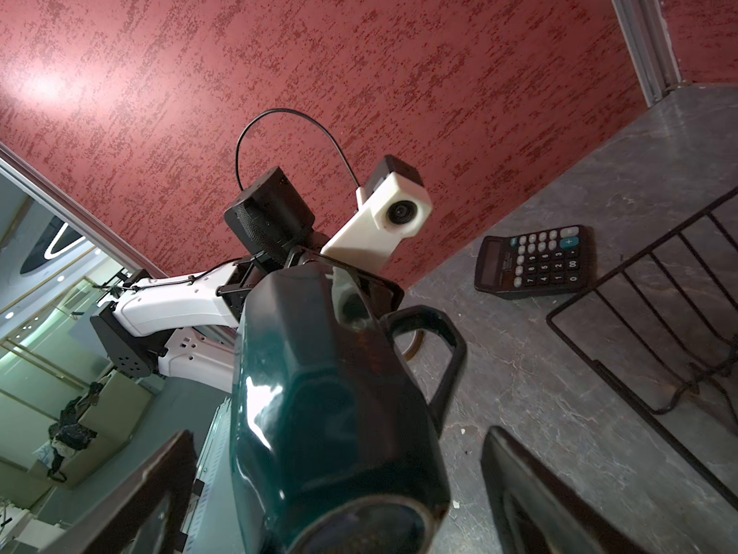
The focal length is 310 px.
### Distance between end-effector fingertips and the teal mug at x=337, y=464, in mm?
11

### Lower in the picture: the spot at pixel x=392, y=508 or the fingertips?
the spot at pixel x=392, y=508

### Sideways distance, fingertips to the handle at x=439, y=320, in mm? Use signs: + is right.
+60

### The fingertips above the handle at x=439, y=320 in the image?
no

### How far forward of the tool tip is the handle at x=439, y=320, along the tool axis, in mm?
80

